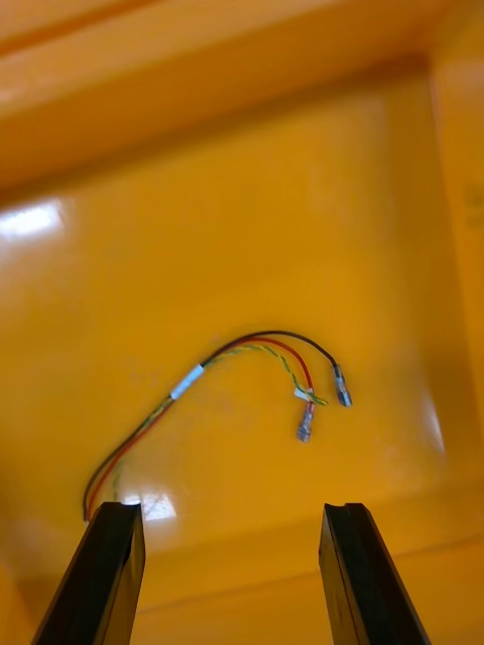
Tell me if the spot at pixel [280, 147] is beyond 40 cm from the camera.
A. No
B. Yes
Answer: A
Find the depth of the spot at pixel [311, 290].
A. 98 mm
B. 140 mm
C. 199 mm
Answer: C
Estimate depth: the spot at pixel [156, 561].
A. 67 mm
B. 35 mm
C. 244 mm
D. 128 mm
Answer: C
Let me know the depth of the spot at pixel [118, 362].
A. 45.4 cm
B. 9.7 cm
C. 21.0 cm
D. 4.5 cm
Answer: C
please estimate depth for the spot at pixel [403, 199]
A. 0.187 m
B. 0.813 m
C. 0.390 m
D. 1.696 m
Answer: A
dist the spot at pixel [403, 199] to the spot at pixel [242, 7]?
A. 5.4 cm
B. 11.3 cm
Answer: B
